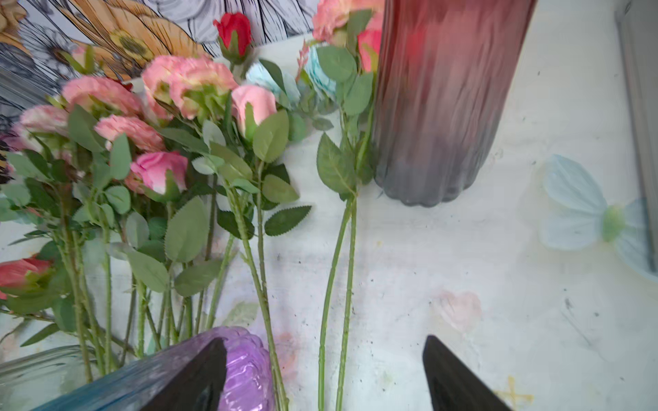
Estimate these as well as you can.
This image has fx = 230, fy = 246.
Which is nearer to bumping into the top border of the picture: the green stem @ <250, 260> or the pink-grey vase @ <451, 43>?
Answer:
the pink-grey vase
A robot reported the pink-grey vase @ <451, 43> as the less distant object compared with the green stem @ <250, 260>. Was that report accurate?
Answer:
yes
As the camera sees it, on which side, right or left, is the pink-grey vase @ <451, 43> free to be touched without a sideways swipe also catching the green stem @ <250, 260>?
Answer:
right
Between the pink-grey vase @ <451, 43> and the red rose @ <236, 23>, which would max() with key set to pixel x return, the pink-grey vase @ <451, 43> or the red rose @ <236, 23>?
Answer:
the pink-grey vase
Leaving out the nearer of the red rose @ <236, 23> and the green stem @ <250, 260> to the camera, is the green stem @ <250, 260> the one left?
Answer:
no
